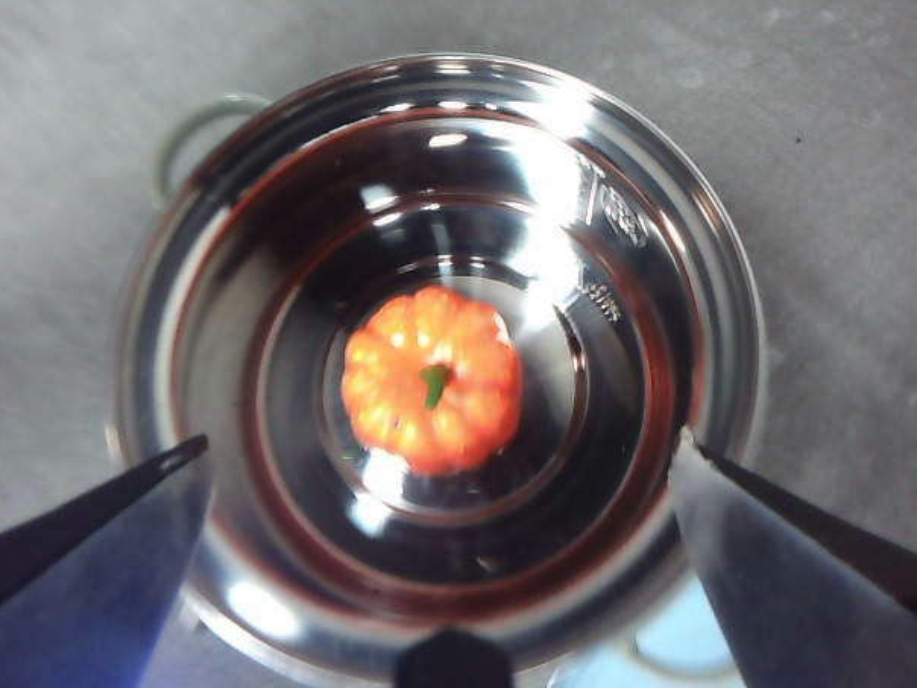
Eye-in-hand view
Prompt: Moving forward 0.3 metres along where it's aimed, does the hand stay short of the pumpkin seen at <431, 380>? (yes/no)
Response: no

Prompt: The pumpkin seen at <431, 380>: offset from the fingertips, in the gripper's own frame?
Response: left: 0.004 metres, down: 0.046 metres, forward: 0.126 metres

